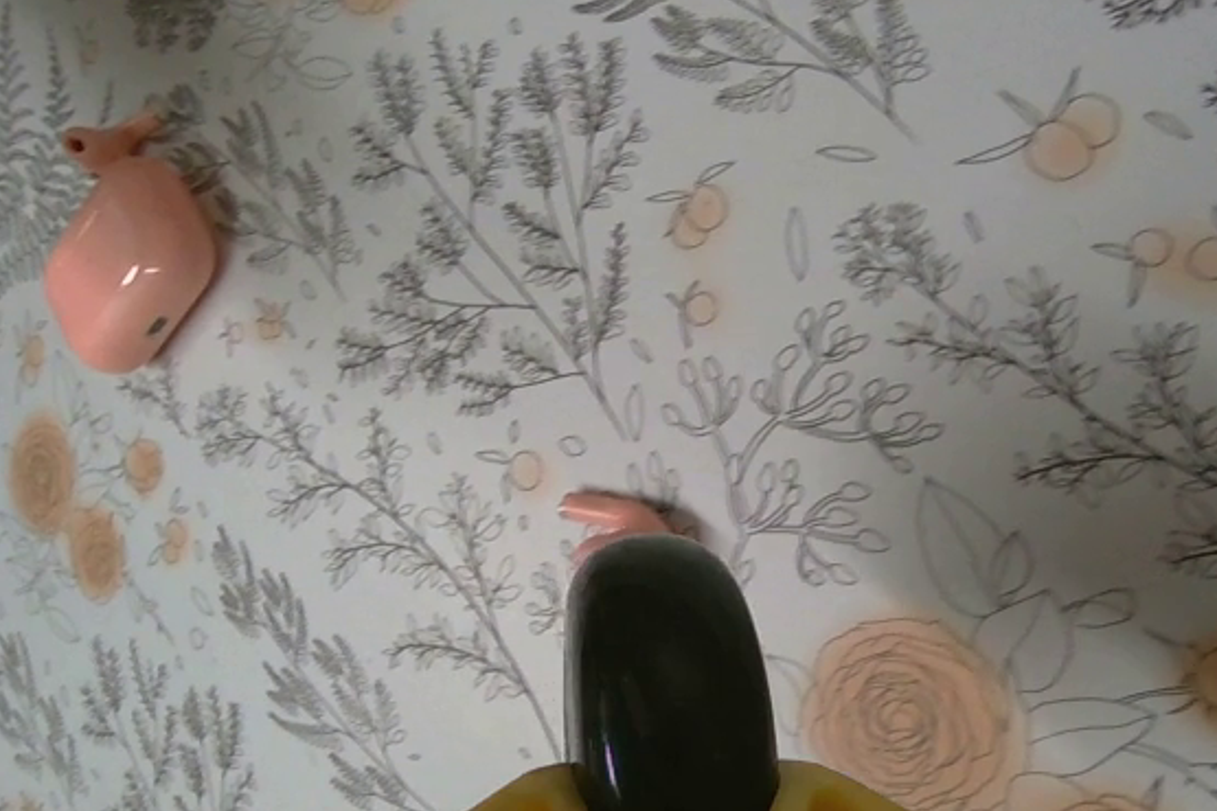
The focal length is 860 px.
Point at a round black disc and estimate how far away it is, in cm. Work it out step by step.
Position in the image: (663, 755)
Edge pixels: (574, 766), (774, 746)
Size in the image = √((774 - 574)² + (766 - 746)²) = 201 px
Real size ≈ 2.0 cm
Distance from the camera = focal length × real size / size in the image = 860 × 2.0 / 201 = 8.6 cm
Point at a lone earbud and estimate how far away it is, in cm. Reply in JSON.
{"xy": [615, 513], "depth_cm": 18.0}
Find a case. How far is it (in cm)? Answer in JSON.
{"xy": [128, 272], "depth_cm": 23.2}
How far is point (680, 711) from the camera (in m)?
0.081
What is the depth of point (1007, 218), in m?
0.148
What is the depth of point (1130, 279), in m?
0.140
